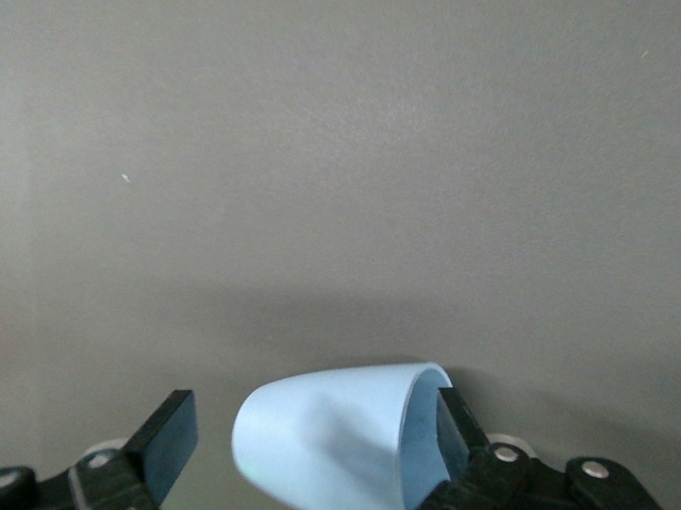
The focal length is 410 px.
quick check: the cup or the surface at column 410, row 311 closer to cam?
The cup.
